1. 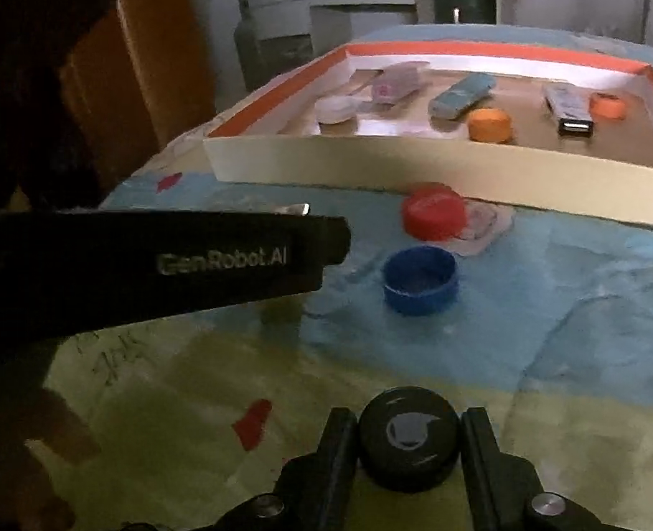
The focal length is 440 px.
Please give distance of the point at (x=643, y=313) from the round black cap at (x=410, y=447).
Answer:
112mm
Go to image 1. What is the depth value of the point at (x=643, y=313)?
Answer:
That's 141mm.
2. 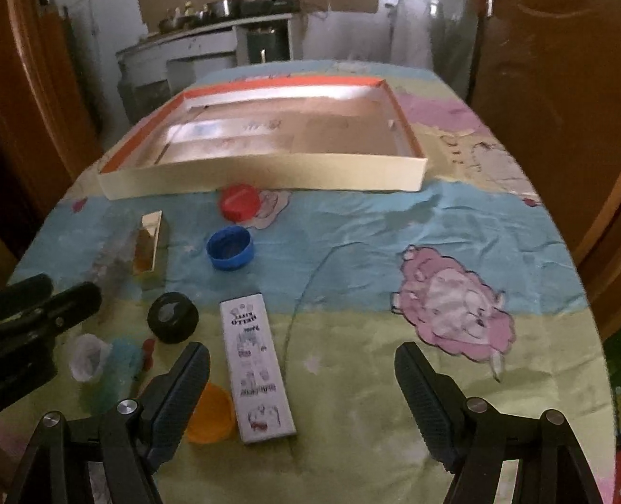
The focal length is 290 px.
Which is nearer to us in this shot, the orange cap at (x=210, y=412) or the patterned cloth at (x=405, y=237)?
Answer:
Going with the orange cap.
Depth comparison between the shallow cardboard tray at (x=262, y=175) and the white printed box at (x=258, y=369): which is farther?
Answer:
The shallow cardboard tray is further away.
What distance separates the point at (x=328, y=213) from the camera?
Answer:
Its depth is about 211mm.
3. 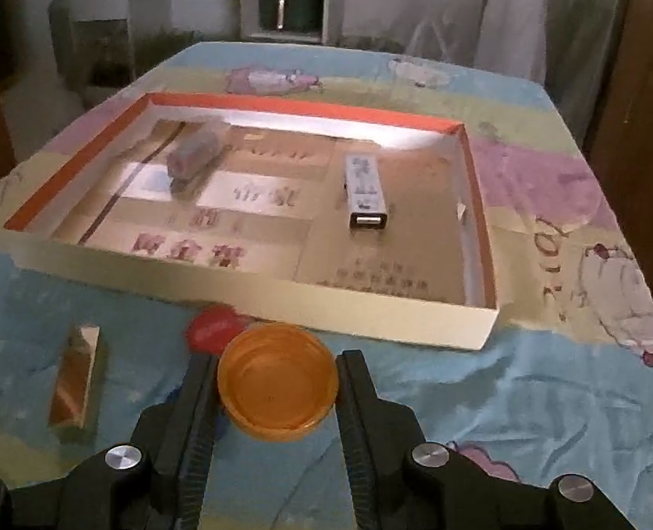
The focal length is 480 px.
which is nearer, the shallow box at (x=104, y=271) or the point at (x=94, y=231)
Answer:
The shallow box at (x=104, y=271) is closer to the camera.
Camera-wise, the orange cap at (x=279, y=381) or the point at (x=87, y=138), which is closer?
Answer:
The orange cap at (x=279, y=381), it seems.
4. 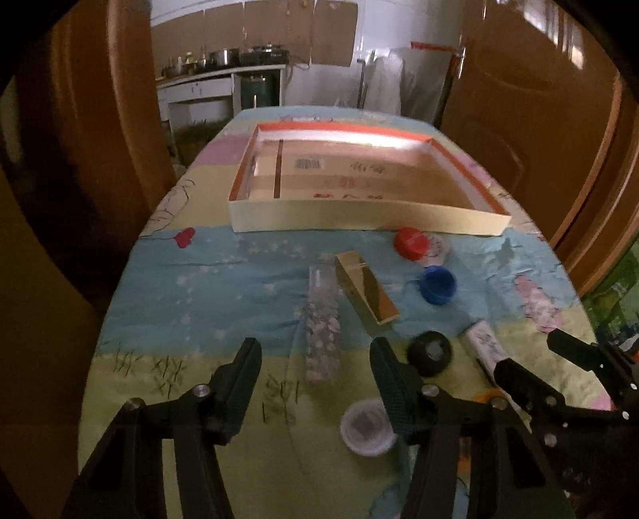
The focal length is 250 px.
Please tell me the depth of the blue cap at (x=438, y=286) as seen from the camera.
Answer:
About 173mm from the camera.
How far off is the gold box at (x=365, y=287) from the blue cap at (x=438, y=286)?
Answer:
Estimated: 63mm.
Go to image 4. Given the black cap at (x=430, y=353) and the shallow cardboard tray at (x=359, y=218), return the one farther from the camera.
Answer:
The farther one is the shallow cardboard tray.
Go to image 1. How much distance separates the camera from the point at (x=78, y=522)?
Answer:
129mm or so.
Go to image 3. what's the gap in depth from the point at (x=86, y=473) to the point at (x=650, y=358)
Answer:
By about 186mm.
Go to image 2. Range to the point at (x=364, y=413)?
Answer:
121mm, roughly.
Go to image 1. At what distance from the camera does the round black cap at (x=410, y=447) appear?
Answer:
109mm, roughly.
